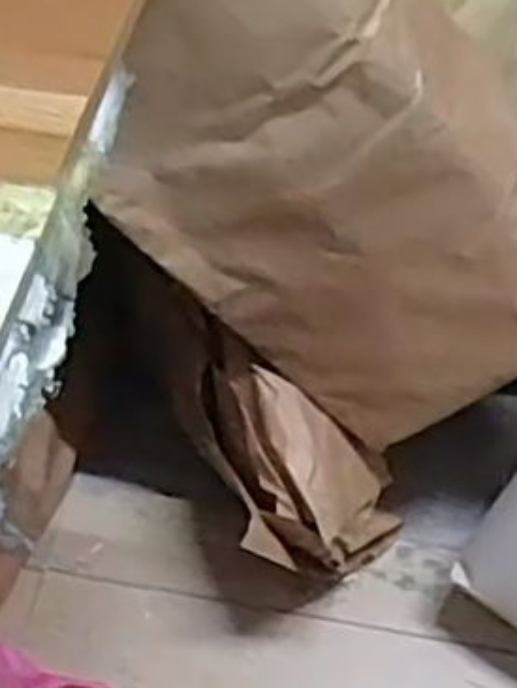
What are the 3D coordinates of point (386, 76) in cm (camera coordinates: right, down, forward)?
(8.5, -17.8, 75.5)

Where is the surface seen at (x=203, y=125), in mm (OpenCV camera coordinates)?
(-39, -153, 788)

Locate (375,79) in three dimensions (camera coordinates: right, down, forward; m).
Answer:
(0.077, -0.175, 0.753)

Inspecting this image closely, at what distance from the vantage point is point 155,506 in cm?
111.0

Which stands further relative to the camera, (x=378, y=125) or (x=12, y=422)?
(x=378, y=125)

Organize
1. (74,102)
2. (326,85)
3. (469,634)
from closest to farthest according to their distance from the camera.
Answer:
(74,102) → (326,85) → (469,634)

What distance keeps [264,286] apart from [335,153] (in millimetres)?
126

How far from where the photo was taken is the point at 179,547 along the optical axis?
1087 mm

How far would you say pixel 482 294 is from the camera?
0.849 m

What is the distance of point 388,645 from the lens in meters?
1.039

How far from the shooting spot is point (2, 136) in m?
0.463

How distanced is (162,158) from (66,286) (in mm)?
367

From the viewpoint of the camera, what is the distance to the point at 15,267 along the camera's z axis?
0.426m

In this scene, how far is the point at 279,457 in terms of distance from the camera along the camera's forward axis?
89.5cm

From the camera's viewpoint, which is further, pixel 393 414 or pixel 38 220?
pixel 393 414

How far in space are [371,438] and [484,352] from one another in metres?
0.134

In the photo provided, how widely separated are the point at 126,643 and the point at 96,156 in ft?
2.194

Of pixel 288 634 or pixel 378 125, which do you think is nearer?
pixel 378 125

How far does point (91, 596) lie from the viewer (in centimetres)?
106.3

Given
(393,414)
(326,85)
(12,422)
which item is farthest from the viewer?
(393,414)

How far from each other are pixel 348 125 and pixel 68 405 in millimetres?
440

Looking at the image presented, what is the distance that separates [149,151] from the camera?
0.805 m
